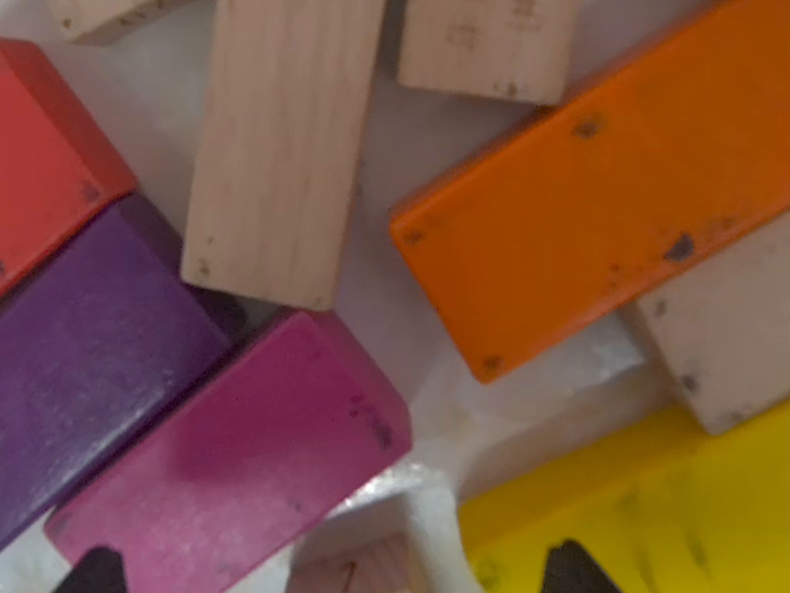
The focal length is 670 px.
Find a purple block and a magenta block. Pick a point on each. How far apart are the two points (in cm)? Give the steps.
Purple block: pixel (108, 337), depth ≈ 11.0 cm
Magenta block: pixel (281, 436), depth ≈ 11.1 cm
Difference in the image plane ≈ 3.2 cm
Depth difference = 11.1 - 11.0 = 0.1 cm
Total distance = √(difference in the image plane² + depth difference²) = √(3.2² + 0.1²) = 3.2 cm
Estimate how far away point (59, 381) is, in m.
0.112
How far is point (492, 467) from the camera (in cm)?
12.5
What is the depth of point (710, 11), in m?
0.097
